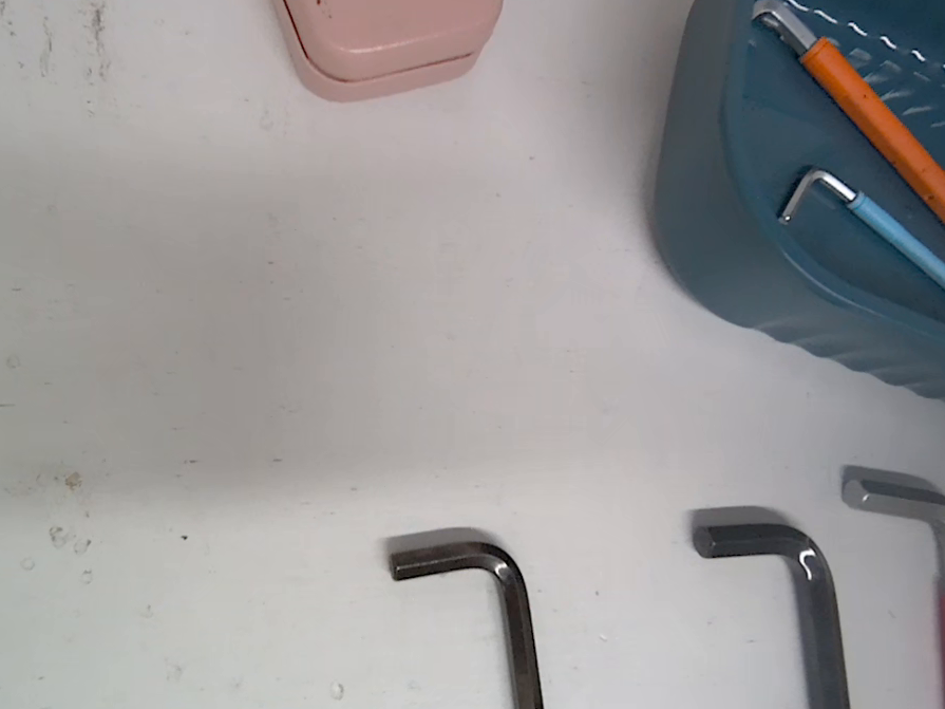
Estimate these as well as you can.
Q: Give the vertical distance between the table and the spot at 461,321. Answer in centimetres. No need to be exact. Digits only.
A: 0
